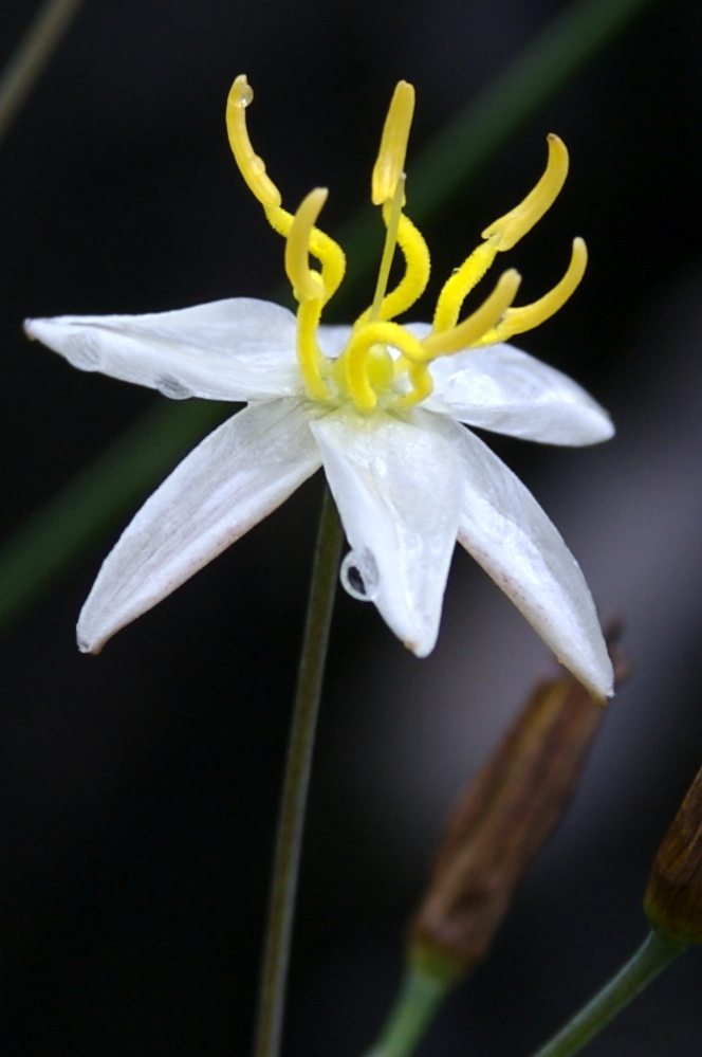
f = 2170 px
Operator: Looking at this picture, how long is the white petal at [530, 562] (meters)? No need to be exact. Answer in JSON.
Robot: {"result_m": 0.01}
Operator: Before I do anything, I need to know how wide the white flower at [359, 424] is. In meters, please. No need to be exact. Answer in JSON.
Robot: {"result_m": 0.02}
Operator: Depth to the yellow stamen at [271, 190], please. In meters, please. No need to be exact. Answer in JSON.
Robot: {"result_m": 0.08}
